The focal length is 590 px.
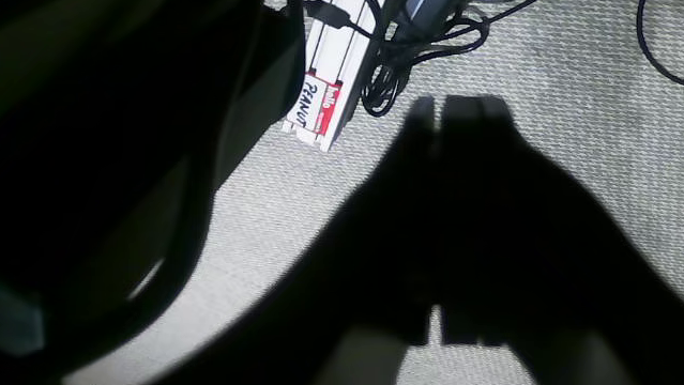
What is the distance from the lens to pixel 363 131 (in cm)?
67.8

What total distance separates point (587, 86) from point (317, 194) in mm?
364

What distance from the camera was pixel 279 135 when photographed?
2.378ft

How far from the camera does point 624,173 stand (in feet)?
1.966

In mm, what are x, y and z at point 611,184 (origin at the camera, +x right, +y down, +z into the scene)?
(300, -8, 614)

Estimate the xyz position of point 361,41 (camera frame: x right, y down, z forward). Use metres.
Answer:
(0.020, -0.145, 0.561)

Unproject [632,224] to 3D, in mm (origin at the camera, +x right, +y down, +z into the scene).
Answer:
(337, 39, 638)

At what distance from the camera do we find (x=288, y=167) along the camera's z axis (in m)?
0.755

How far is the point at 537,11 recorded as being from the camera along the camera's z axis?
0.521 m

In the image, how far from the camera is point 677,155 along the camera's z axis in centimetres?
56.0

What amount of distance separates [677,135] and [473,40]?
232 mm

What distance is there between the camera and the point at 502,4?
53.4cm

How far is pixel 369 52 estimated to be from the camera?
1.867 ft

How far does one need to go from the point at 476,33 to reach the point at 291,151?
28.0 centimetres

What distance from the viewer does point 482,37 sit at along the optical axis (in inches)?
22.13
